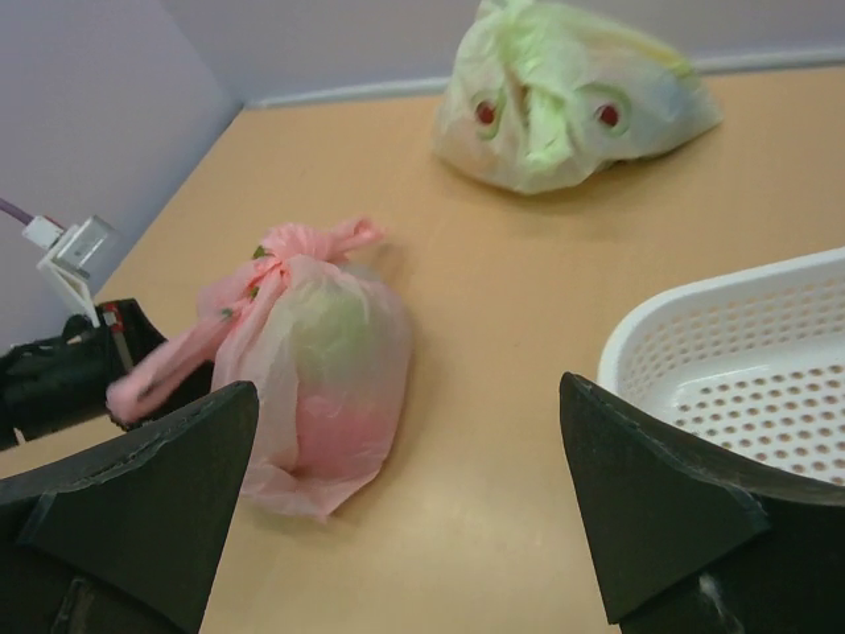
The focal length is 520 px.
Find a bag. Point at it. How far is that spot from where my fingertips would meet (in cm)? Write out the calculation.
Where the fingertips would meet: at (406, 388), depth ≈ 14.9 cm
Bag: at (561, 93), depth ≈ 44.8 cm
Ahead = object depth - fingertip depth = 44.8 - 14.9 = 29.9 cm
Right of the fingertips ≈ 12.3 cm
Down from the fingertips ≈ -21.6 cm
Total distance = sqrt(ahead^2 + right^2 + down^2) = sqrt(29.9^2 + 12.3^2 + (-21.6)^2) = 38.9 cm
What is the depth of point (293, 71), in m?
0.849
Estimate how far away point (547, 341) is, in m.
0.449
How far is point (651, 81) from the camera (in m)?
0.462
